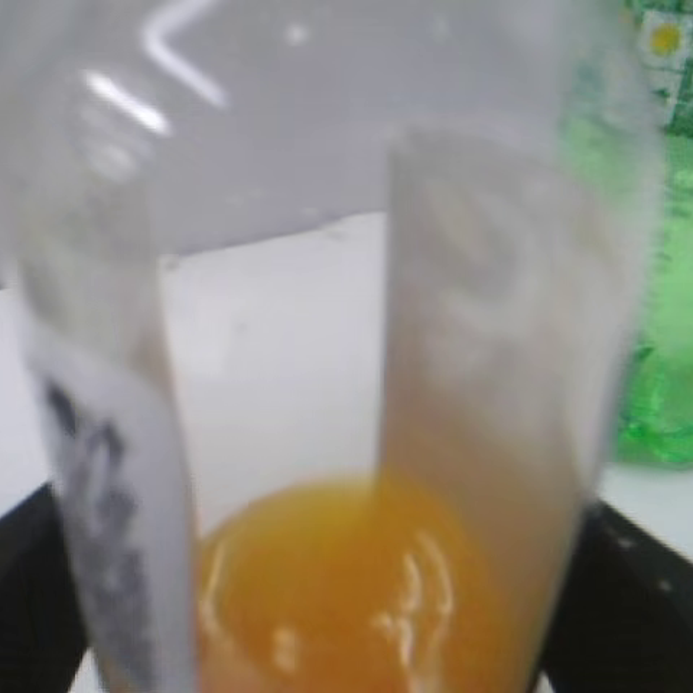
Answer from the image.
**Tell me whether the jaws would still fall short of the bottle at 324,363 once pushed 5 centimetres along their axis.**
yes

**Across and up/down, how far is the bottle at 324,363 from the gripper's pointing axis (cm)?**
right by 0.7 centimetres and down by 3.0 centimetres

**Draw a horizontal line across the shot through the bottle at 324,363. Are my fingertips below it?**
yes

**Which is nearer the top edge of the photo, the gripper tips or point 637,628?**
the gripper tips

